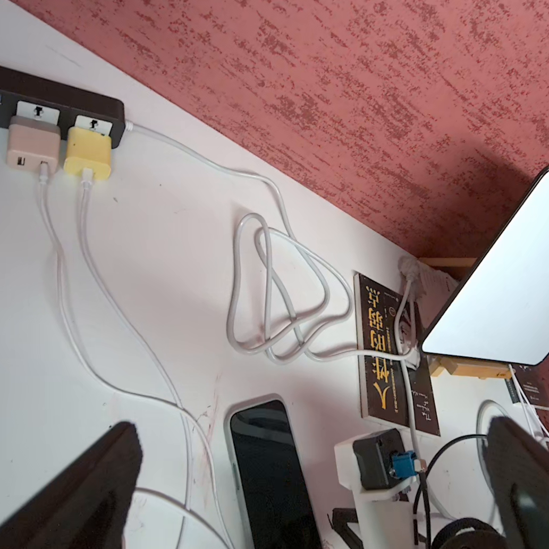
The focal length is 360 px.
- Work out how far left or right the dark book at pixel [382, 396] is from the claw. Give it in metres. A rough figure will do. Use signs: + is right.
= 0.10
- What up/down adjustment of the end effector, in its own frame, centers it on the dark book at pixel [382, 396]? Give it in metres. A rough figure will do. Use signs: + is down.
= 0.32
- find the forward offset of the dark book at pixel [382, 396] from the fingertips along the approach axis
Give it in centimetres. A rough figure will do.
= 28
